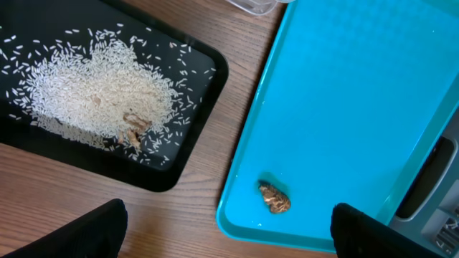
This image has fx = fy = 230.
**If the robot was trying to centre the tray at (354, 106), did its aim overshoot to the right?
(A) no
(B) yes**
(A)

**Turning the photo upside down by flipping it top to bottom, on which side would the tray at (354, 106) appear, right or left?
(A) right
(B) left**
(A)

